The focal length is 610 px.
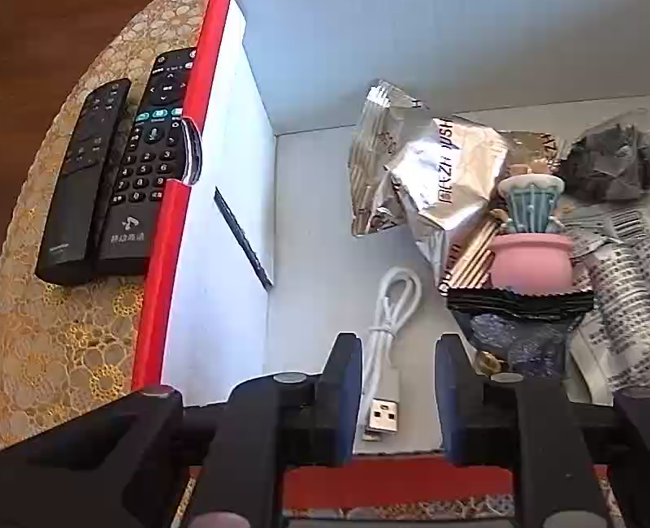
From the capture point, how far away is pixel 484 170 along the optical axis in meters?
0.27

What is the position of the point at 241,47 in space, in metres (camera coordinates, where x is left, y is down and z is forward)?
(0.043, -0.105, 0.285)

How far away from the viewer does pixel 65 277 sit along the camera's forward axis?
12.14 inches

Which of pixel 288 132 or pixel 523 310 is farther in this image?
pixel 288 132

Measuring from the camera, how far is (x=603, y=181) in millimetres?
257

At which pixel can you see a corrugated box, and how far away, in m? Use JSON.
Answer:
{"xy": [486, 20], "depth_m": 0.270}

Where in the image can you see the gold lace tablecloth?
(55, 337)

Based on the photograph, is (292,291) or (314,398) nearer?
(314,398)

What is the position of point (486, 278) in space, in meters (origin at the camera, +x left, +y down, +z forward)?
(-0.066, 0.006, 0.246)

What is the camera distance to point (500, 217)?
260 millimetres

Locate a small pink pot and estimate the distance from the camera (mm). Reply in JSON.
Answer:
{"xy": [530, 260], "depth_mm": 237}

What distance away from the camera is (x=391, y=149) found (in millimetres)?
265

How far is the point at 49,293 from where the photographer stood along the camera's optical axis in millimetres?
318

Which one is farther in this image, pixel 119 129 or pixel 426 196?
pixel 119 129

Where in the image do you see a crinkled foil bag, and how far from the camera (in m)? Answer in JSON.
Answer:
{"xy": [445, 175], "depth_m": 0.260}

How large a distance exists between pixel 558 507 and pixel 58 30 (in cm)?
166.2

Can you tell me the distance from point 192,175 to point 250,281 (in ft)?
0.23

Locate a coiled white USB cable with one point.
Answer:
(392, 321)

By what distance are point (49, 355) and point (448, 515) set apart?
0.697 ft

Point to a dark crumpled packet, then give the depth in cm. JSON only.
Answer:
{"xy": [620, 158], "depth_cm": 25.4}

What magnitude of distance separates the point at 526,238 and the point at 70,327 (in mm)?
232

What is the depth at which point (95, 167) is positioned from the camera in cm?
33.5

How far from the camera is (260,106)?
310 mm
